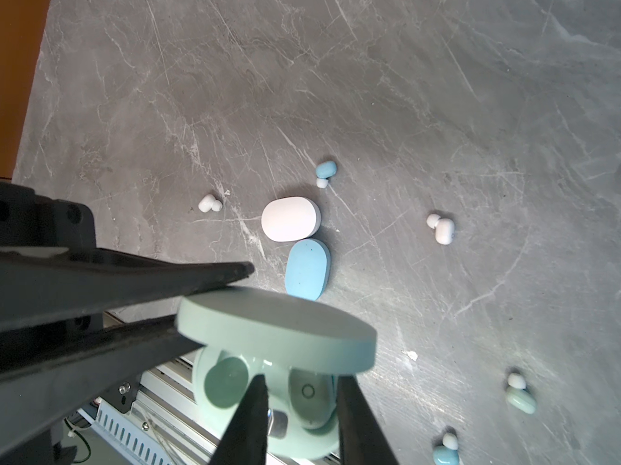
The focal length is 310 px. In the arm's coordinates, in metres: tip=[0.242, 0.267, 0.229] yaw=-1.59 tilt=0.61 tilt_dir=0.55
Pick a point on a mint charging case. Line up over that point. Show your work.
Mint charging case: pixel (302, 445)
Spot straight below the gripper: (311, 383)
Error right in the picture ~ -0.004 m
Error up in the picture ~ -0.021 m
Picture right, in the arm's axes = (cos(yaw), sin(yaw)) = (cos(-1.59), sin(-1.59)) = (-0.019, -1.000)
Picture up, in the arm's axes = (-sin(yaw), cos(yaw)) = (1.000, -0.019)
Move = error right * picture right + error up * picture up = -0.004 * (-0.019, -1.000) + (-0.021) * (1.000, -0.019) = (-0.021, 0.004) m
Target = tip + move = (0.242, 0.267) + (-0.021, 0.004) = (0.221, 0.271) m
Distance to move = sqrt((-0.021)**2 + 0.004**2) = 0.021 m
Lined up already (within 0.02 m)? 0.021 >= 0.02, so no
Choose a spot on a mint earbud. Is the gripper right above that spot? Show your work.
Mint earbud: pixel (522, 400)
Spot straight below the gripper: (311, 383)
Error right in the picture ~ 0.110 m
Error up in the picture ~ -0.079 m
Picture right, in the arm's axes = (cos(yaw), sin(yaw)) = (cos(-1.59), sin(-1.59)) = (-0.019, -1.000)
Picture up, in the arm's axes = (-sin(yaw), cos(yaw)) = (1.000, -0.019)
Move = error right * picture right + error up * picture up = 0.110 * (-0.019, -1.000) + (-0.079) * (1.000, -0.019) = (-0.081, -0.108) m
Target = tip + move = (0.242, 0.267) + (-0.081, -0.108) = (0.161, 0.159) m
Distance to move = sqrt((-0.081)**2 + (-0.108)**2) = 0.135 m
Lined up (within 0.02 m)? 0.135 >= 0.02, so no
